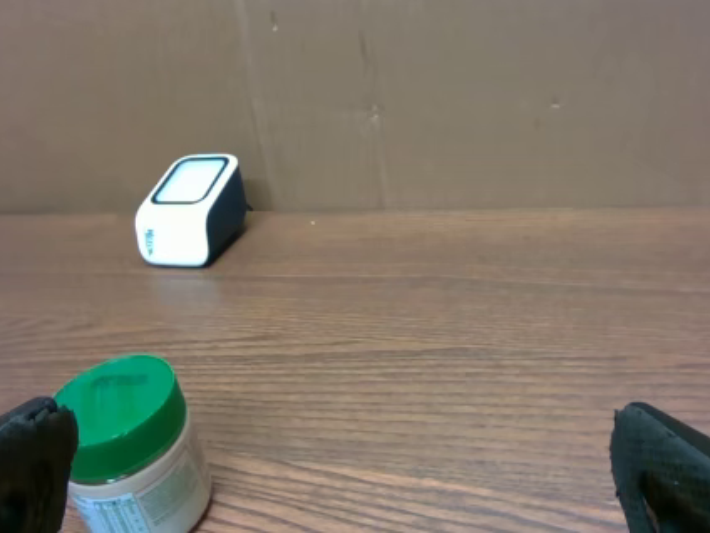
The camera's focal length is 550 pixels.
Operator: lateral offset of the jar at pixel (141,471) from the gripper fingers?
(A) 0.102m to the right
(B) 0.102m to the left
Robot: (B) 0.102m to the left
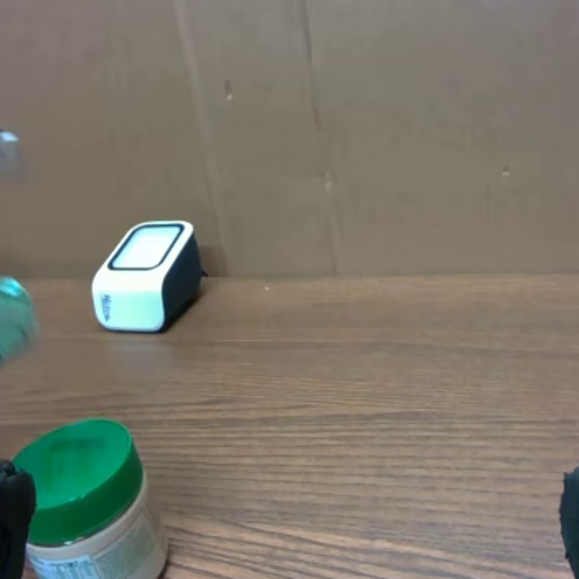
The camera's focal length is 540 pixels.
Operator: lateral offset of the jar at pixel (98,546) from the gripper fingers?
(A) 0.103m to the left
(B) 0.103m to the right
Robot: (A) 0.103m to the left
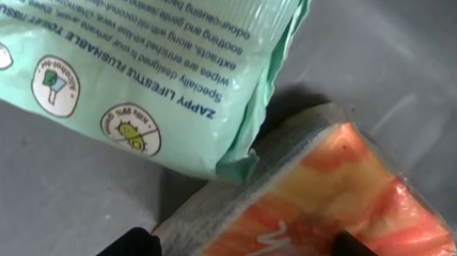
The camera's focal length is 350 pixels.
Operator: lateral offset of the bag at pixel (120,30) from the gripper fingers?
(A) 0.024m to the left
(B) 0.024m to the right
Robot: (A) 0.024m to the left
